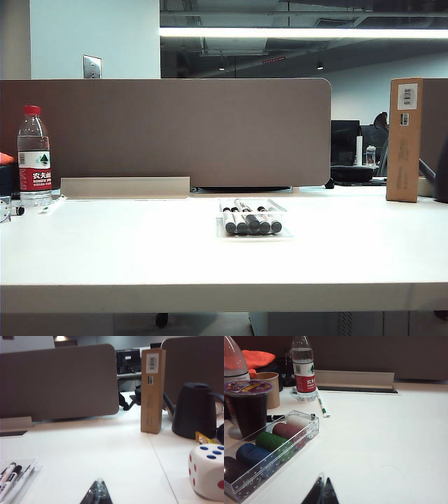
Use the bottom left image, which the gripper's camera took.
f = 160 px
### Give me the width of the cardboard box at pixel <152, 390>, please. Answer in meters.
0.079 m

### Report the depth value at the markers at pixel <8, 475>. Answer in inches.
15.4 in

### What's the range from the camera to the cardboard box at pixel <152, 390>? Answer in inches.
21.6 in

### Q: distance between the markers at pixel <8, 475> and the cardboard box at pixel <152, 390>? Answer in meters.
0.483 m

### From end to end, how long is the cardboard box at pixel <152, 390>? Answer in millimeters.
290 mm

